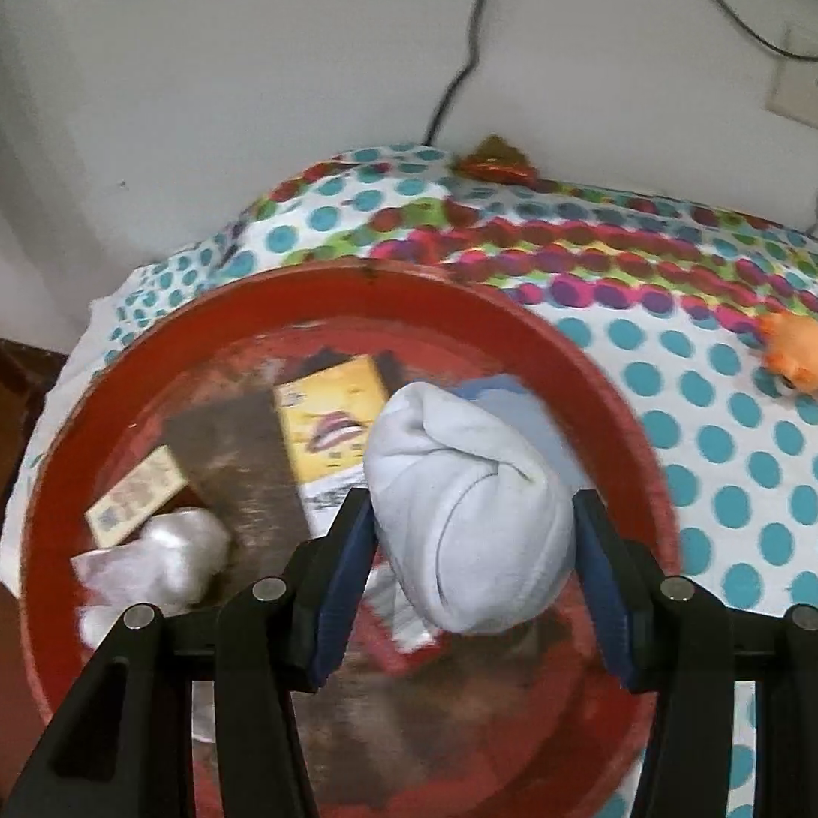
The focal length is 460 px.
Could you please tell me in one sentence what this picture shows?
A black gripper holds a bundled piece of white cloth above a round red tray containing several small items, on a surface covered with dotted fabric.
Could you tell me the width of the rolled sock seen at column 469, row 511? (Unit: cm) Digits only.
4.5
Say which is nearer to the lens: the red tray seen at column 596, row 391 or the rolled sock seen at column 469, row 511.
rolled sock
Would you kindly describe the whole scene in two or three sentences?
A gripper with two black jaws is holding a rolled-up white cloth item over a large round red tray with a worn, dark bottom. Inside the tray are a yellow and white packet with a picture of lips, a small cream-coloured box, a crumpled whitish bundle and a few other things. The tray rests on white fabric with teal and multicoloured dots, with a pale wall and dark cables behind it.
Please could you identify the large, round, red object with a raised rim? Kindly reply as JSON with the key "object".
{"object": "tray"}
